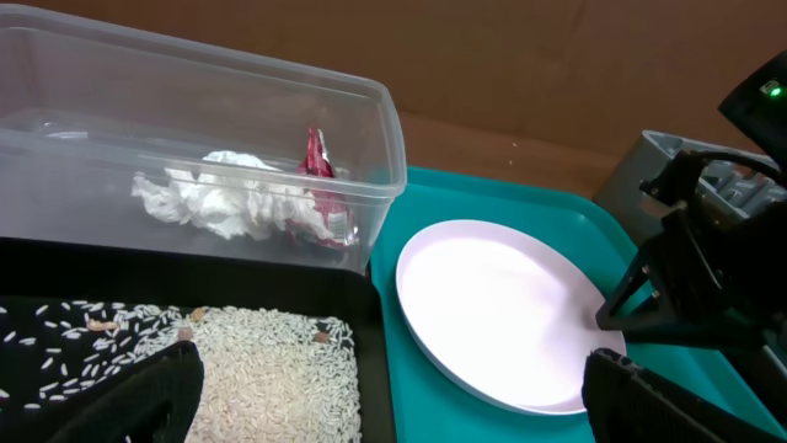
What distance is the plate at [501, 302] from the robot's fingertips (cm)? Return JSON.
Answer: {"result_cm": 25.1}
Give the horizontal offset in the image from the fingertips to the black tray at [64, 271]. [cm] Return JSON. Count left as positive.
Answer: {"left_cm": 19.6}
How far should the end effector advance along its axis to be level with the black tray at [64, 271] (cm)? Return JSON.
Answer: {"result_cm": 12.7}
